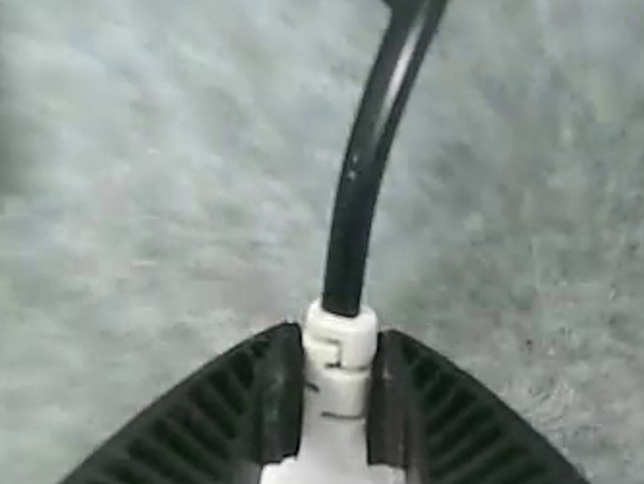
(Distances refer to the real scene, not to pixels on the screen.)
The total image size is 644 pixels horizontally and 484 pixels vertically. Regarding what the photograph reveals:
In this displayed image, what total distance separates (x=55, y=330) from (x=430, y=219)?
73 millimetres

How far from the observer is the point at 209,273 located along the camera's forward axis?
165mm

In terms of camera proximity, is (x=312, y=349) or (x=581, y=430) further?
(x=581, y=430)

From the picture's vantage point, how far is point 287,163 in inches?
6.22

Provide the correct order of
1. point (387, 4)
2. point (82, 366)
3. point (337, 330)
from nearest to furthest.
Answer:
1. point (337, 330)
2. point (387, 4)
3. point (82, 366)

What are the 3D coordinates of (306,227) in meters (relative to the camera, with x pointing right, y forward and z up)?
(-0.003, 0.162, 0.003)

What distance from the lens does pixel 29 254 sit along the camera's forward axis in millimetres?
163

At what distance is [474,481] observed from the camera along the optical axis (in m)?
0.100

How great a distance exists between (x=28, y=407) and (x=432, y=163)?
90mm

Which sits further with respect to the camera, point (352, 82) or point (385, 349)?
point (352, 82)

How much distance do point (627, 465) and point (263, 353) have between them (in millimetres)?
94

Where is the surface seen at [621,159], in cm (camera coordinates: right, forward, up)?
(5.5, 15.8, 1.5)

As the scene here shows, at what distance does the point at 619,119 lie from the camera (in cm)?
15.5

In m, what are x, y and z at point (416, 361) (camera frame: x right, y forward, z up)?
(0.014, 0.125, -0.017)

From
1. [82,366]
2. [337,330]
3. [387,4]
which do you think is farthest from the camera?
[82,366]

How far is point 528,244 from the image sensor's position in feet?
0.535

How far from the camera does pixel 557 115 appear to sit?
0.155 m

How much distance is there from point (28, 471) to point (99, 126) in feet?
0.234

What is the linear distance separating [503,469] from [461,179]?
69 mm

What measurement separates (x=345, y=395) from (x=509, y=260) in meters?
0.051

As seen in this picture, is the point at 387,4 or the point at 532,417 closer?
the point at 387,4

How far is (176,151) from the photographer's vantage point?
0.516 feet

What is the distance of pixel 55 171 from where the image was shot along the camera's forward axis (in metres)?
0.158
